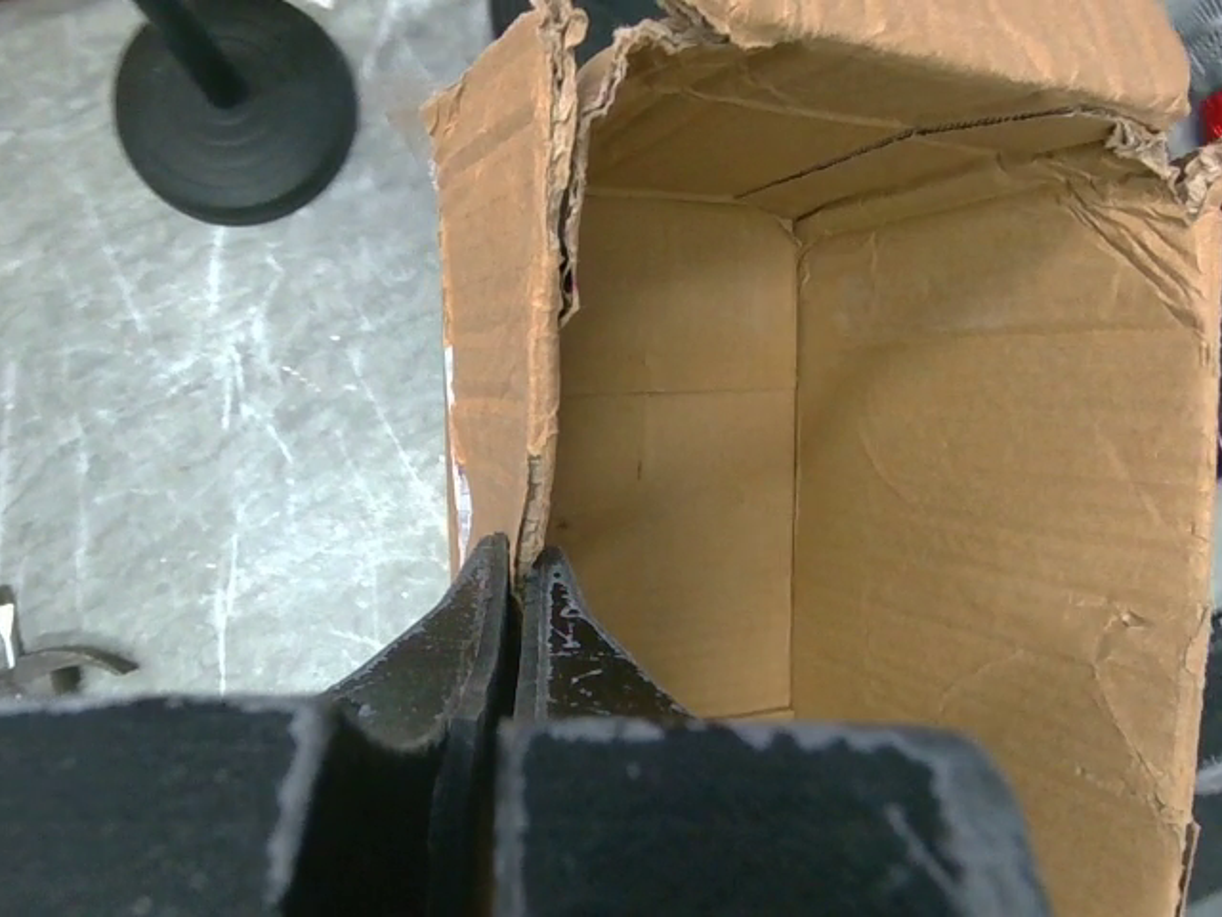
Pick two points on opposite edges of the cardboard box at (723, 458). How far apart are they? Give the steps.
Physical span: about 16.7 cm
Endpoints: (451, 458), (1213, 458)
Span in pixels = 1213 - 451 = 762 px
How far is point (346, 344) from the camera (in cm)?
38.6
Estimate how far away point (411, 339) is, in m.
0.388
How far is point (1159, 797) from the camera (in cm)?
19.1
